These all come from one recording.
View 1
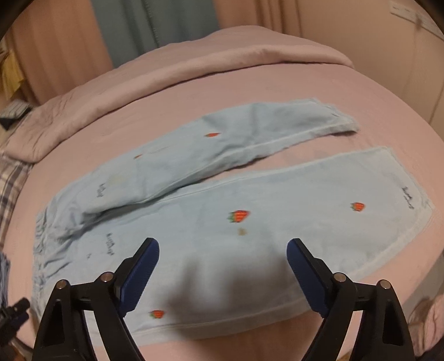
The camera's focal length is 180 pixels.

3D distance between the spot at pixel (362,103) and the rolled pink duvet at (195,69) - 50 cm
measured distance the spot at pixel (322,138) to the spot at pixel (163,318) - 33 cm
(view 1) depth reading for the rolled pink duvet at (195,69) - 50 cm
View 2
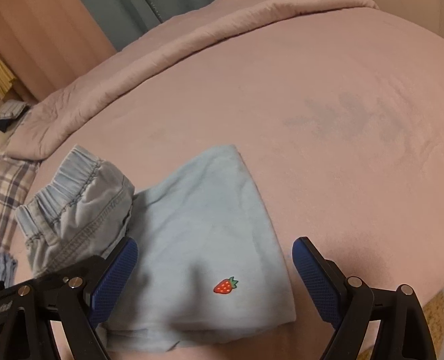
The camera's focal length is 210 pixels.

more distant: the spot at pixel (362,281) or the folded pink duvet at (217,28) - The folded pink duvet at (217,28)
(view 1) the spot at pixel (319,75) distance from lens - 43 cm
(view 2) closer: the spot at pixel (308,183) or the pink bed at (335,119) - The spot at pixel (308,183)
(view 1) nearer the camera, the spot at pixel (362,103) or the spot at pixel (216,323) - The spot at pixel (216,323)
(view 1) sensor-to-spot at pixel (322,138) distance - 26 cm
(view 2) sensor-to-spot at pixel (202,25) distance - 52 cm
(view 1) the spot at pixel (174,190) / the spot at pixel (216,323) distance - 17 cm
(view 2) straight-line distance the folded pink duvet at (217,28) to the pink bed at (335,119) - 49 cm
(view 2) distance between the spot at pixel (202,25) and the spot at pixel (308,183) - 61 cm
